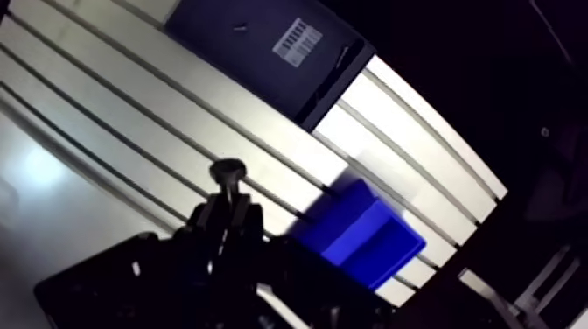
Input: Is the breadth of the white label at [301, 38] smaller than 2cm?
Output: no
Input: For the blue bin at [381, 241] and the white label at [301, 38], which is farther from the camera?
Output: blue bin
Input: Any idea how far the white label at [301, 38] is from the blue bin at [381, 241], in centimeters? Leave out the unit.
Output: 29.2
